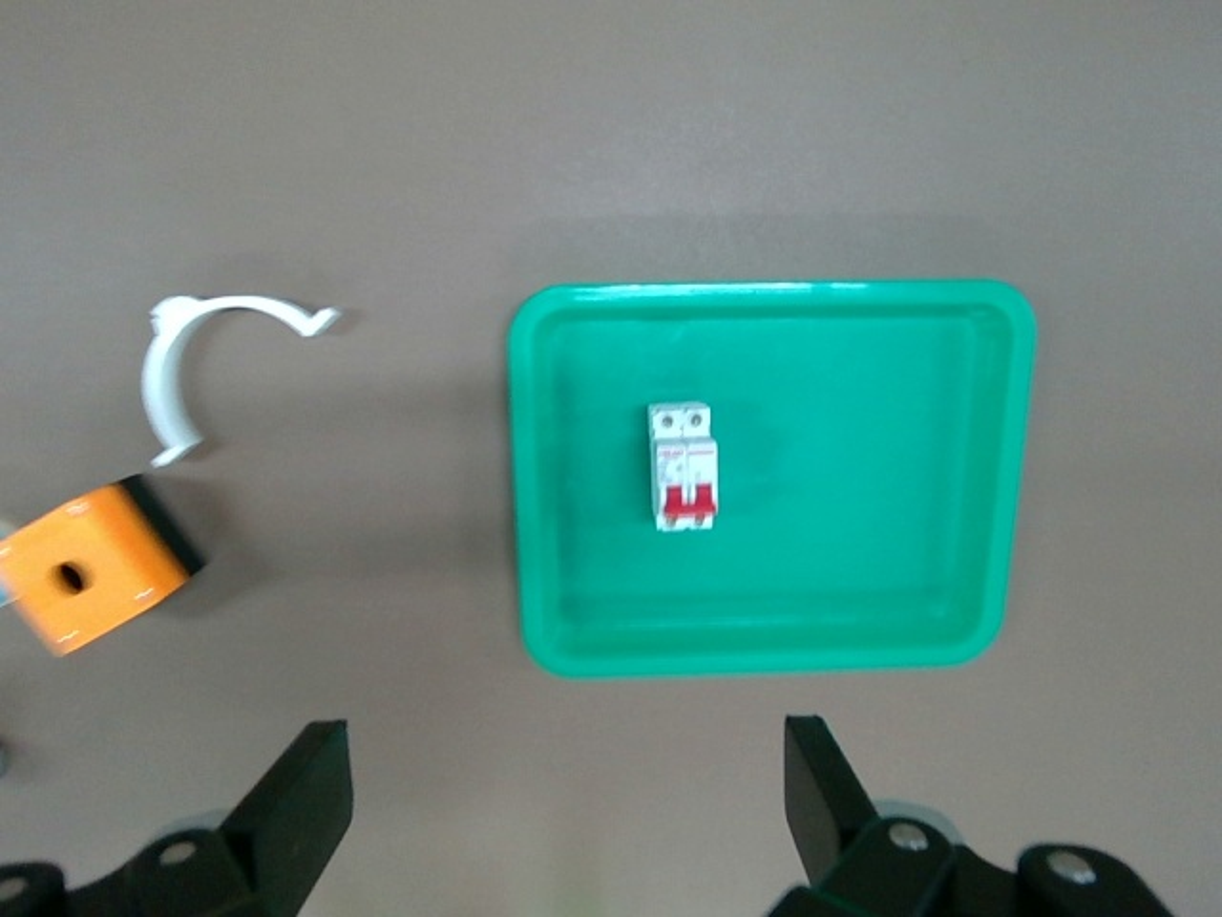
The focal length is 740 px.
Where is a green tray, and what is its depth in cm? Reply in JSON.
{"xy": [867, 402], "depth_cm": 49.3}
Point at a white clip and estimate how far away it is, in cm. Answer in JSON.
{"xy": [180, 314], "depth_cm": 45.8}
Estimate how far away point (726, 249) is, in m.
0.469
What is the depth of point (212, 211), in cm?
45.5
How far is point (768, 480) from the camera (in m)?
0.505
